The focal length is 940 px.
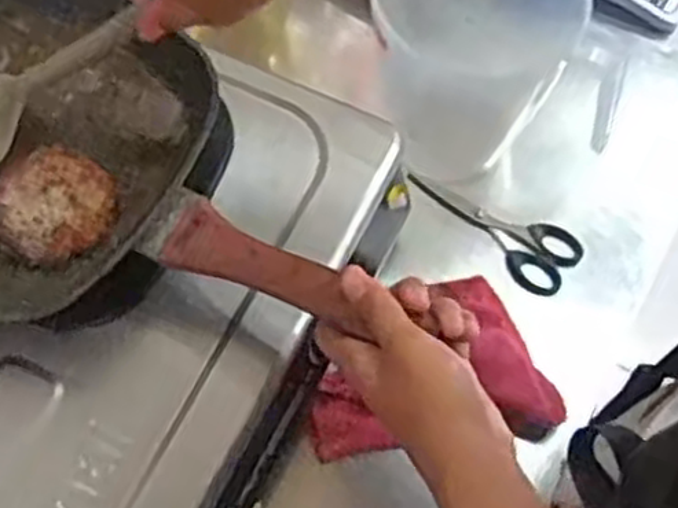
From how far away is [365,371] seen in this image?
1.642 feet

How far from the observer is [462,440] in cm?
47.4

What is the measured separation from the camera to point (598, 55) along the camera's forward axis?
827 millimetres

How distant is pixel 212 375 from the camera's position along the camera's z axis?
61.4cm

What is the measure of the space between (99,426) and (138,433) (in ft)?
0.079

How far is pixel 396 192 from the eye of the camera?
69.9 cm

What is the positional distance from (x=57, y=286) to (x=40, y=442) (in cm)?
10.2

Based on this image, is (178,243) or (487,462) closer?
(487,462)

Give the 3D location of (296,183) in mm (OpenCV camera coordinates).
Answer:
(-31, -50, 681)

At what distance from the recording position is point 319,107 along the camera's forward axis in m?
0.687

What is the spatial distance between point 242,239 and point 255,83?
0.585ft

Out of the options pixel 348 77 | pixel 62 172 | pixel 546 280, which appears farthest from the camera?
pixel 348 77

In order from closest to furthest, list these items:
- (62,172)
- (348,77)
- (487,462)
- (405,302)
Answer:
(487,462) → (405,302) → (62,172) → (348,77)

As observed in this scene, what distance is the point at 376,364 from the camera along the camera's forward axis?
497mm

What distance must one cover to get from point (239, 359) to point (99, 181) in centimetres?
14.6

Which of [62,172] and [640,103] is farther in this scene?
[640,103]

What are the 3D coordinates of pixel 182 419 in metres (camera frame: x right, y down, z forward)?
(-0.101, 0.107, 0.602)

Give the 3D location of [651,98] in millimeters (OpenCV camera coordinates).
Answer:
(271, -135, 832)

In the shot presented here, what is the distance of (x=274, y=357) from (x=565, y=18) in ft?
1.360

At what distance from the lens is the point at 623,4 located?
2.792ft

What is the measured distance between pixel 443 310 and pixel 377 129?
0.661ft

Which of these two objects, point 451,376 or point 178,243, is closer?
point 451,376

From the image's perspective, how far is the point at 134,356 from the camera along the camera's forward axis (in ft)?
1.977
